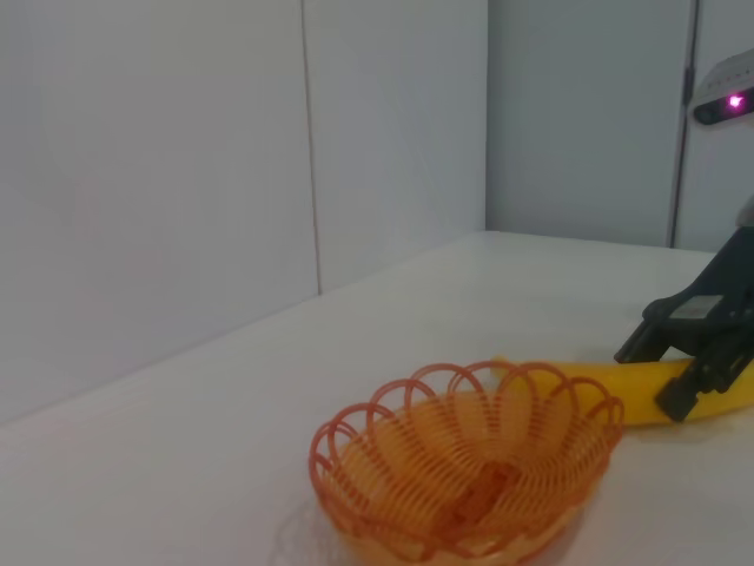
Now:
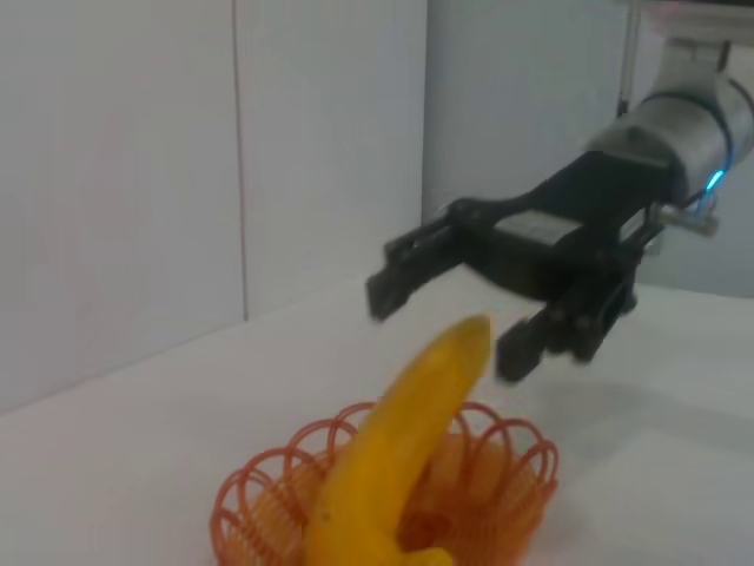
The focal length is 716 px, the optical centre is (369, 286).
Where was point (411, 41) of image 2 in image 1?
[472, 18]
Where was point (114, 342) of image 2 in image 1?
[203, 317]
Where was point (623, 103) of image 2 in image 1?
[689, 72]
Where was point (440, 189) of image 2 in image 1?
[503, 163]
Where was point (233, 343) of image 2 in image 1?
[310, 317]
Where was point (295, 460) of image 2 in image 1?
[376, 415]
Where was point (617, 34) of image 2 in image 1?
[682, 0]
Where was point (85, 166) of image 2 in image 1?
[173, 155]
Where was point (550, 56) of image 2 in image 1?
[614, 24]
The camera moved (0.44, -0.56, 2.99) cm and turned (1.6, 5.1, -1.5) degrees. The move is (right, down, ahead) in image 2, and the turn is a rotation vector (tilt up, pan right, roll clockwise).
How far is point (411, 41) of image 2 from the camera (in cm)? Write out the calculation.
Same point in image 1: (472, 18)
Lens distortion: small
Corrected for the turn = (472, 18) rotated by (-1.6, -5.1, 1.5) degrees = (413, 45)
Parallax in y = 45 - 41 = 4 px, too small to triangulate
Estimated depth: about 92.9 cm
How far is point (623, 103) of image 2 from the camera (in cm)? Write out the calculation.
Same point in image 1: (689, 72)
Lens distortion: small
Corrected for the turn = (689, 72) rotated by (-1.6, -5.1, 1.5) degrees = (618, 108)
Parallax in x = 618 - 623 = -5 px, too small to triangulate
Estimated depth: about 87.9 cm
